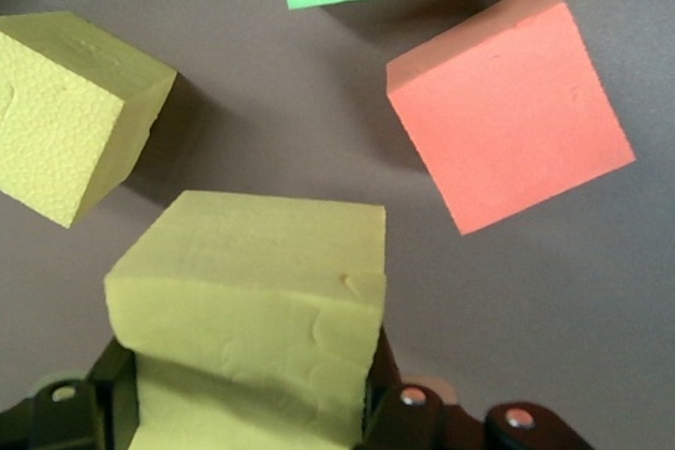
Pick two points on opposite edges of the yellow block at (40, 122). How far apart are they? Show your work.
True size ≈ 8.0 cm
Opposite edges: (2, 190), (94, 27)
Size in the image = sqrt((94 - 2)^2 + (190 - 27)^2) = 187 px
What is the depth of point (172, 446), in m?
0.14
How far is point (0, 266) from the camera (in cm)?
30.6
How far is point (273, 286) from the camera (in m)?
0.12
